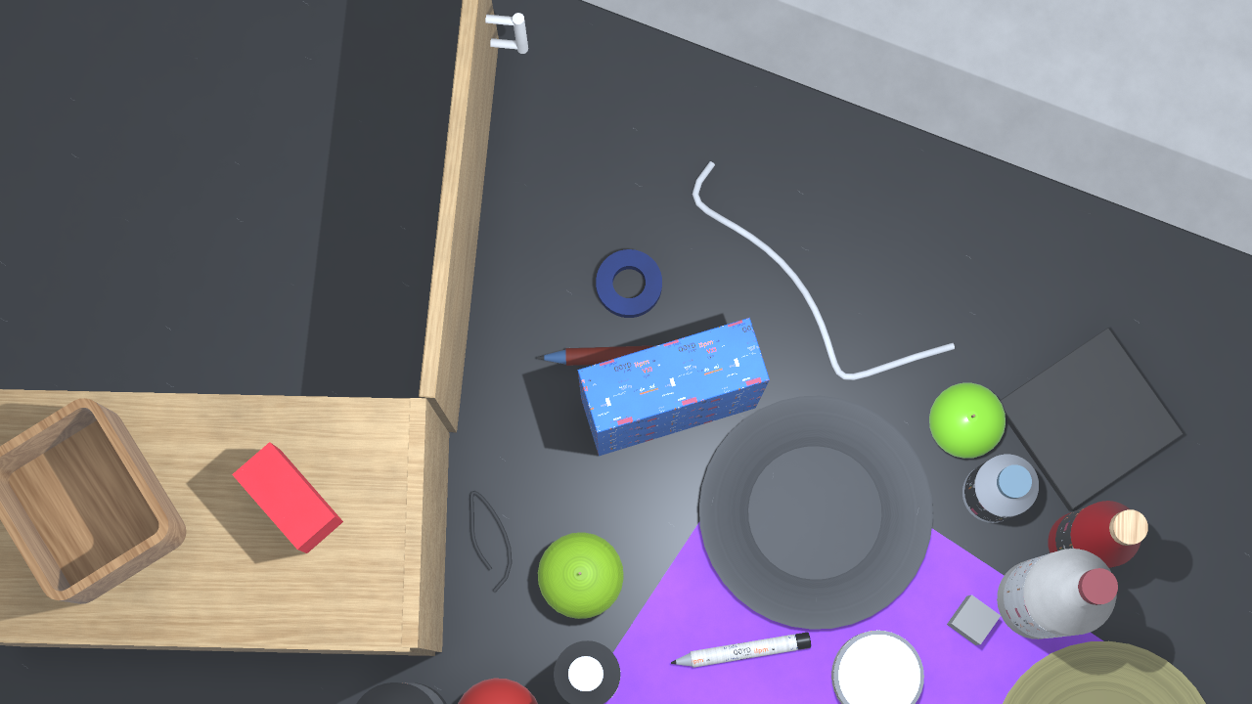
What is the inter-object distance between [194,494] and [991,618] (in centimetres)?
75.8

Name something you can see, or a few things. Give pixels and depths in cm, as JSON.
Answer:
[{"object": "block", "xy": [973, 620], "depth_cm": 223.6}]

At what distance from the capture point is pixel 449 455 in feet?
7.513

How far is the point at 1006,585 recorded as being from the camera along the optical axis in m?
2.230

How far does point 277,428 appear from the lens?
200.9cm

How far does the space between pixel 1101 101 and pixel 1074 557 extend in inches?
47.05

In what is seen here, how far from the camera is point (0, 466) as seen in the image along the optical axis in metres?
1.956

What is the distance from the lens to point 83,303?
2309 millimetres

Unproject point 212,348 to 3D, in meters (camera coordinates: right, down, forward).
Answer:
(-0.401, -0.003, 2.304)

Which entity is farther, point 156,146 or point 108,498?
point 156,146

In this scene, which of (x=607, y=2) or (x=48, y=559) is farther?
(x=607, y=2)

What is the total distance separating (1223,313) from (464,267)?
0.743 metres

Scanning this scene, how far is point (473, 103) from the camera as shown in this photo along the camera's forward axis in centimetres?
212.0

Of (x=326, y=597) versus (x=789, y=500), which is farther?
(x=789, y=500)

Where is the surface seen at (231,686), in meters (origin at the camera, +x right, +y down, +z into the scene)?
(-0.376, 0.319, 2.258)

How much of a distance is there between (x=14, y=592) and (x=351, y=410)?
0.320m

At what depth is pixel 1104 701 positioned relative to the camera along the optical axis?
225.5cm

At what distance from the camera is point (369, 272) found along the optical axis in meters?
2.315
